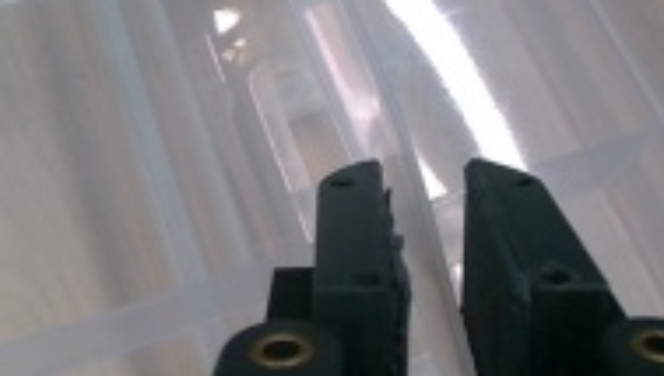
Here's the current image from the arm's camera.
Operator: I want to know how far pixel (546, 314) is from the camera.
Robot: The depth is 0.073 m.
Operator: how far away is pixel (180, 96) from the camera in this shot
Robot: The depth is 0.269 m.
Operator: Quick one: depth of pixel (57, 128)?
Robot: 0.261 m from the camera.
Operator: what is distance of pixel (47, 279) to the camera
Robot: It's 0.245 m away.
Operator: How long would a straight line from pixel (251, 79) to pixel (93, 188) be?
Robot: Roughly 0.066 m in a straight line.
Operator: please estimate depth for pixel (93, 188)
Robot: Maybe 0.256 m.
